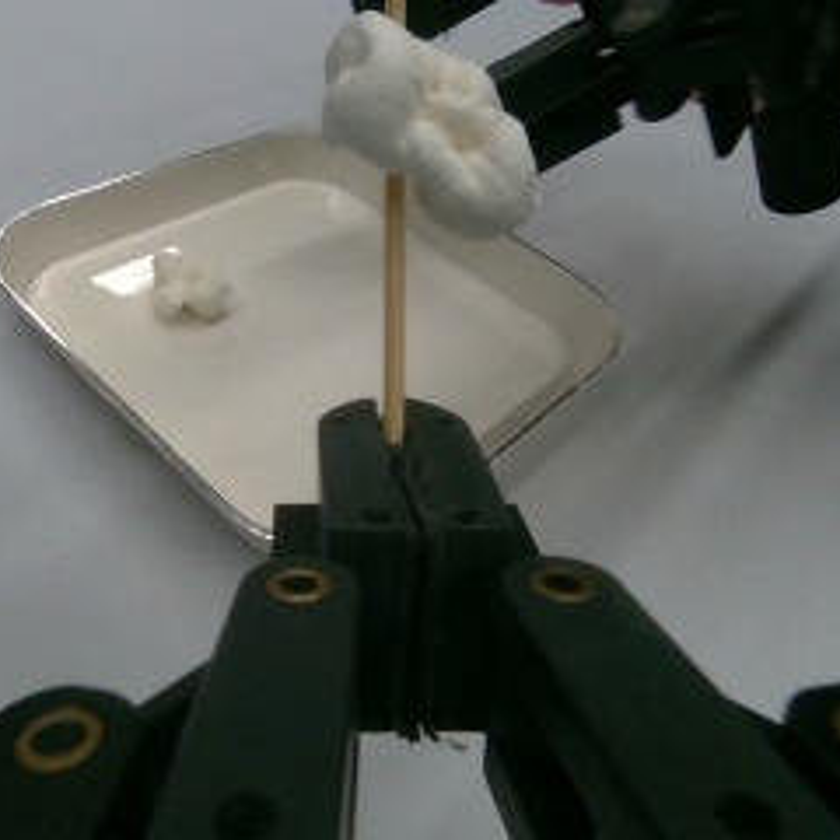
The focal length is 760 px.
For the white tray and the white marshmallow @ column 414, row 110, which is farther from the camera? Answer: white tray
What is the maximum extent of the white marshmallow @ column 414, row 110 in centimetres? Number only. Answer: 3.6
